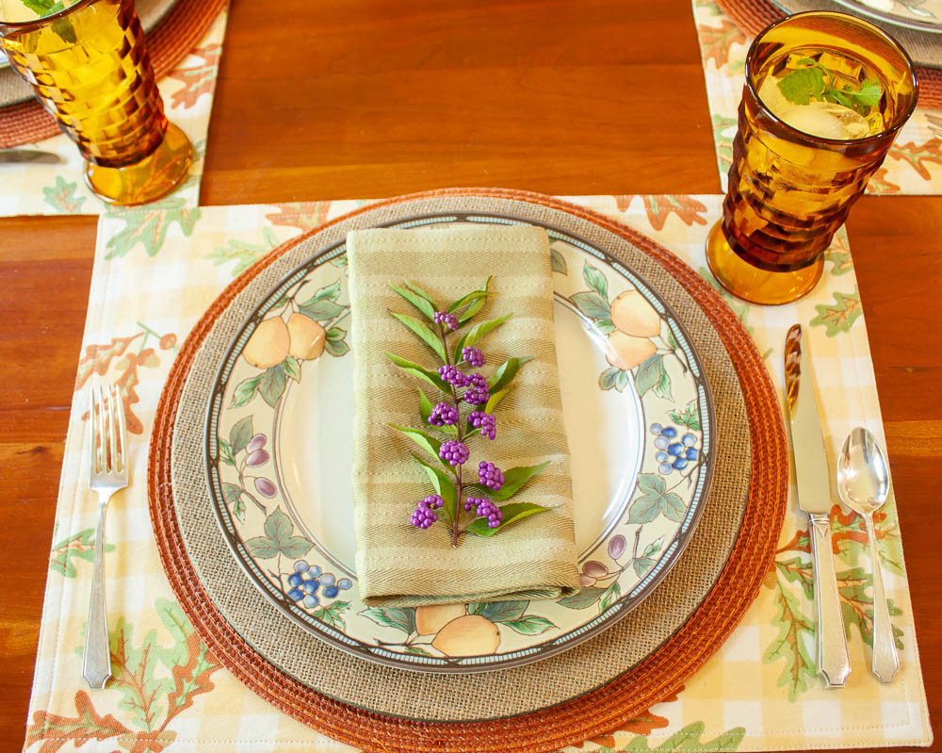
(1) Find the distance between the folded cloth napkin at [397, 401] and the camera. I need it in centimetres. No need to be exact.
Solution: About 64 cm.
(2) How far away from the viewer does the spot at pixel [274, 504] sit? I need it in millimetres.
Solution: About 639 mm.
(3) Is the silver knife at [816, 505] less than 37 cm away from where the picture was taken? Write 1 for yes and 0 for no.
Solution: 0
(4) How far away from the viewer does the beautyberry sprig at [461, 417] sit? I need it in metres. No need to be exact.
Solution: About 0.64 m.
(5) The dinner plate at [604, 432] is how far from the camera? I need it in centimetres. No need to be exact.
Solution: About 66 cm.
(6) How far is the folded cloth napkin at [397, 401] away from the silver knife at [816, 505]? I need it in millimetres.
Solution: About 232 mm.
